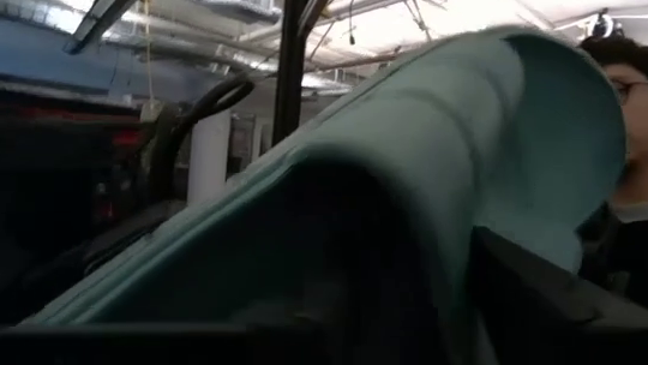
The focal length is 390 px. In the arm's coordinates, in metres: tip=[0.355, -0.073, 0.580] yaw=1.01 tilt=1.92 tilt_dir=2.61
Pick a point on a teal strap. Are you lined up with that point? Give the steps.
Teal strap: at (478, 167)
Spot straight below the gripper: (418, 249)
Offset right in the picture ≈ 0.011 m
Offset up in the picture ≈ -0.011 m, ignoring height (the point only appears above the landing spot because of the viewpoint)
Picture right, in the arm's axes = (cos(yaw), sin(yaw)) = (cos(1.01), sin(1.01)) = (0.532, 0.847)
Picture up, in the arm's axes = (-sin(yaw), cos(yaw)) = (-0.847, 0.532)
Move = offset right × picture right + offset up × picture up = 0.011 × (0.532, 0.847) + (-0.011) × (-0.847, 0.532) = (0.015, 0.003) m
Target = tip + move = (0.355, -0.073) + (0.015, 0.003) = (0.370, -0.070) m
Length of the move = √(0.015² + 0.003²) = 0.015 m
Lined up (within 0.02 m)? 0.015 < 0.02, so yes
